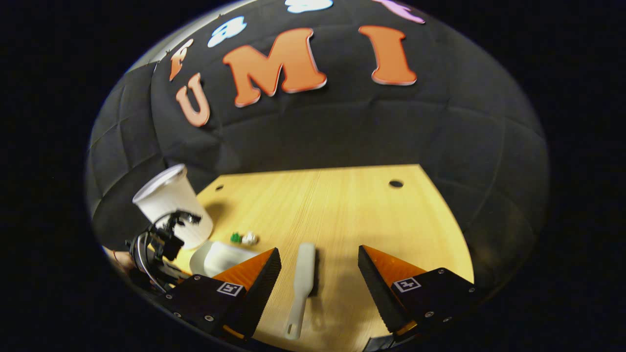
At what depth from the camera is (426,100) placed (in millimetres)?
359

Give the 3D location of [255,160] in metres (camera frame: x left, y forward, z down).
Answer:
(0.245, 0.624, -0.095)

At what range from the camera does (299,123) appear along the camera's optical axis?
0.49 m

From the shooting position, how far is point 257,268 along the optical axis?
105 mm

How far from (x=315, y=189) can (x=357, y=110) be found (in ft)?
1.05

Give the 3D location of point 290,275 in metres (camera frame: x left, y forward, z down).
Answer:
(0.044, 0.248, 0.211)

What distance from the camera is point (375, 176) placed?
1.676ft

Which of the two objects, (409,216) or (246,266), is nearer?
(246,266)

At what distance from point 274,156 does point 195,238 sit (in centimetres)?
44.6

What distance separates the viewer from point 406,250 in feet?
0.82

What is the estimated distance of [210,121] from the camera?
1.698ft

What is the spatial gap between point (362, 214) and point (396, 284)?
31.7cm

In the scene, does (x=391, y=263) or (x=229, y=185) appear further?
(x=229, y=185)

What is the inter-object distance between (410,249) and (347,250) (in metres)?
0.13

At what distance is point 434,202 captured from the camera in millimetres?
344

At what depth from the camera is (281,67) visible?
359 mm

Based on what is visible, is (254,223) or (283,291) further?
(254,223)
